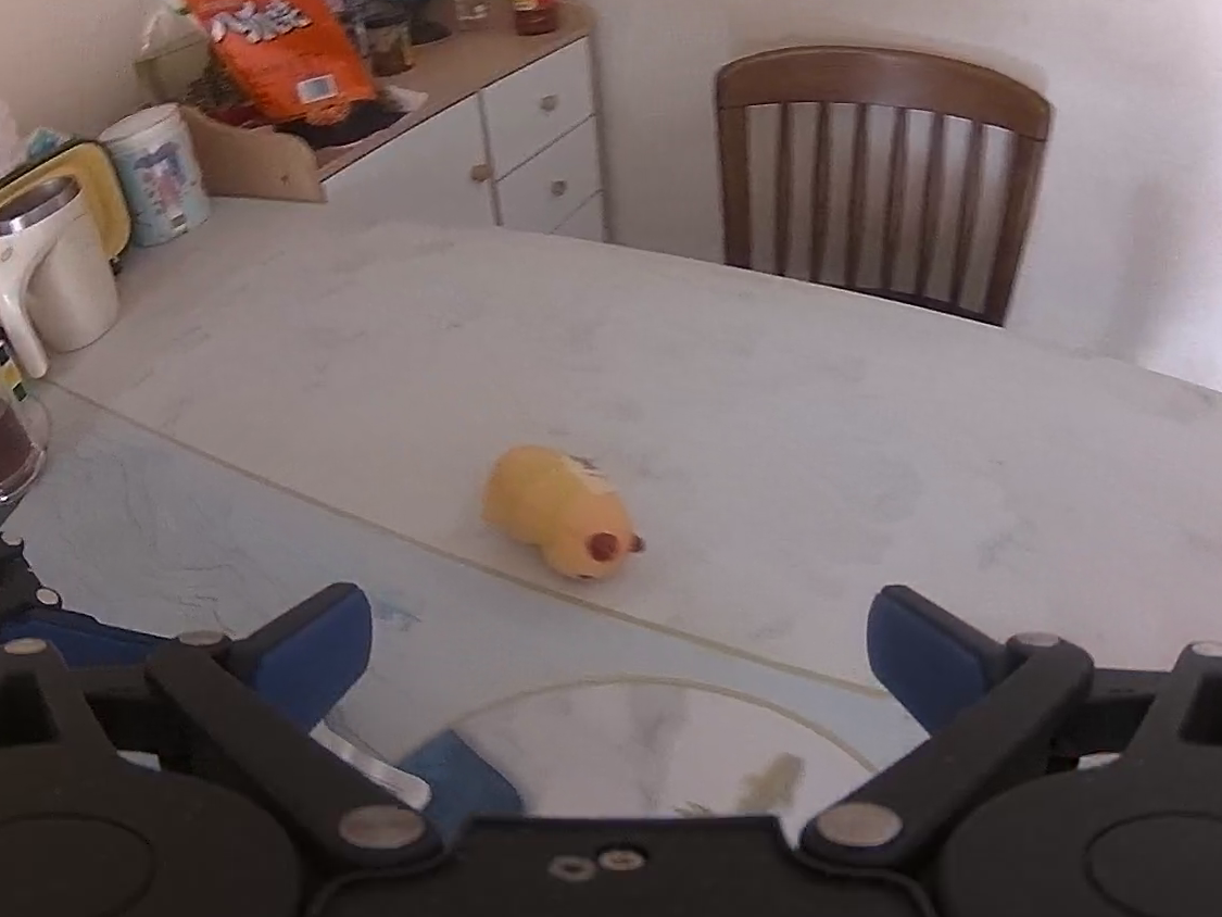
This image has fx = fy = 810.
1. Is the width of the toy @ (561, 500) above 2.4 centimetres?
yes
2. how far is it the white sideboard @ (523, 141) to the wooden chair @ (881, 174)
around 50.3 centimetres
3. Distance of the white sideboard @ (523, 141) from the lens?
around 107.8 centimetres
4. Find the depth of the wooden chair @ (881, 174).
around 106.3 centimetres
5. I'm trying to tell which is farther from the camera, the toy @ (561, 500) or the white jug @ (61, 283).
the white jug
